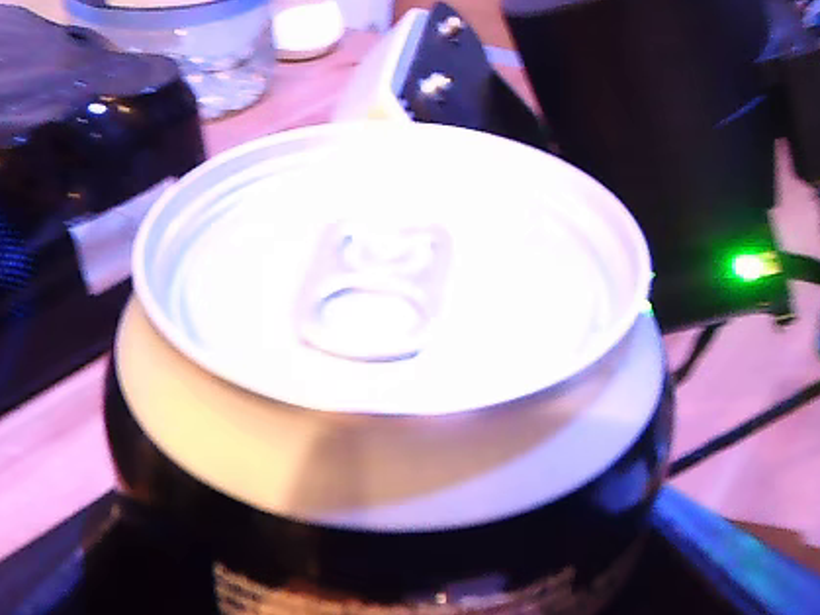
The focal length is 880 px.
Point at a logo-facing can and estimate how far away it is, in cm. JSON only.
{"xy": [386, 384], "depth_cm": 8.0}
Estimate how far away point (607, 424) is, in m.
0.082
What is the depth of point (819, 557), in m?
0.331
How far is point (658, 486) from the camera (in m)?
0.091
